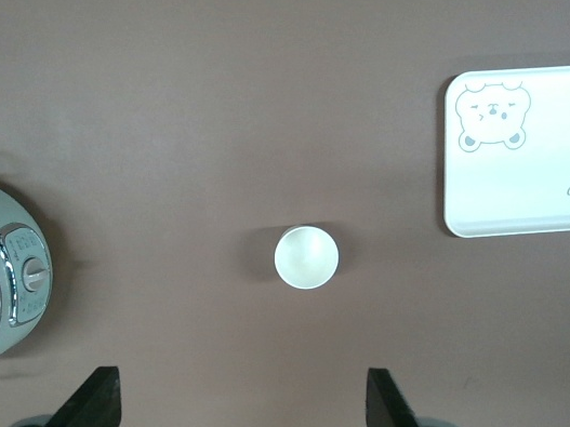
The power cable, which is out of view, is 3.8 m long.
Are the camera and the tray at x=481, y=174 separated by more than 30 cm? Return a boolean.
=> True
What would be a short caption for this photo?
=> Overhead view of a tabletop
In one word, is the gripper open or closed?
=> Open
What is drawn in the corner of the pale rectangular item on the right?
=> A cartoon bear
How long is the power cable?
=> 3.8 m
Estimate the distance from the camera to pixel x=36, y=164. A rough figure will do.
=> 56 cm
